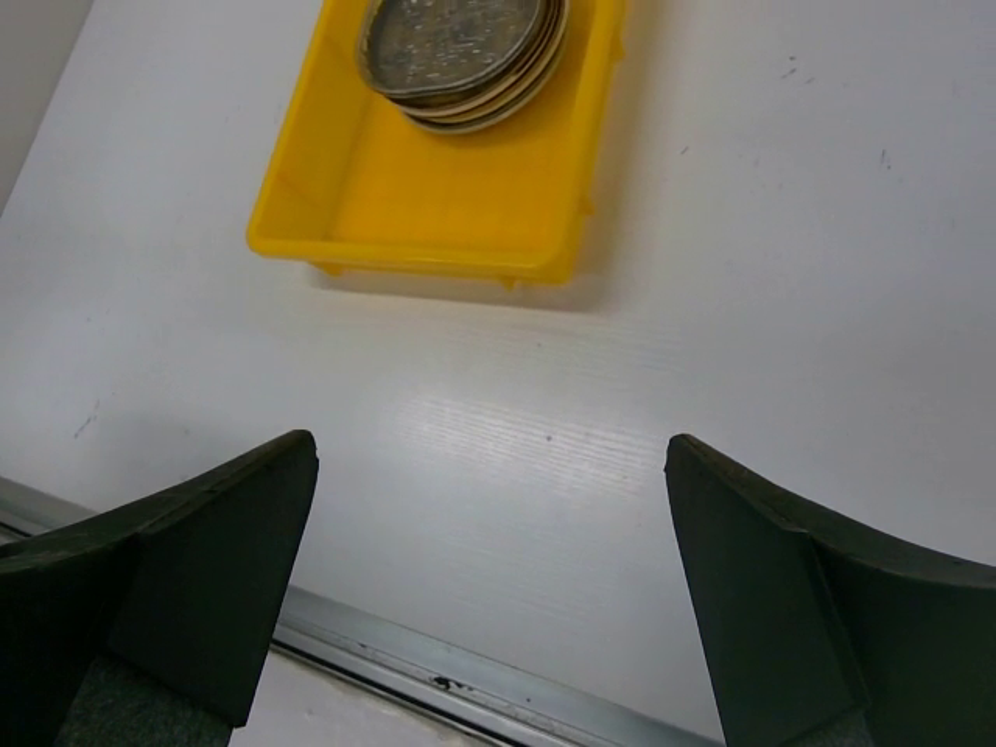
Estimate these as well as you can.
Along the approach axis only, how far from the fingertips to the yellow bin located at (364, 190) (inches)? 13.6 in
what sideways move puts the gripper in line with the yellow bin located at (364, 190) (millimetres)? left by 116 mm
